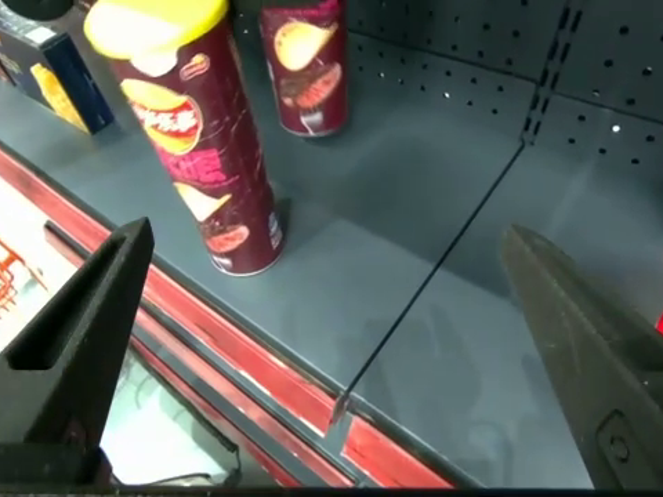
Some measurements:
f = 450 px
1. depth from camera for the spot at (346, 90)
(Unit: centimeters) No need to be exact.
Roughly 41 centimeters from the viewpoint.
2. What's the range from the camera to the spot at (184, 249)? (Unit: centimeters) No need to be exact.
Somewhere near 39 centimeters.
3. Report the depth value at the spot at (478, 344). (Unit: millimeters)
329 millimeters from the camera.
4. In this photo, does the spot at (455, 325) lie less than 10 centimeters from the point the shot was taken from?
no
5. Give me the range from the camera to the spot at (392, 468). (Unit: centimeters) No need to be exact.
I'd estimate 30 centimeters.
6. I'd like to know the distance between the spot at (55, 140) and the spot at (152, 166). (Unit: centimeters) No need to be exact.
The distance is about 14 centimeters.
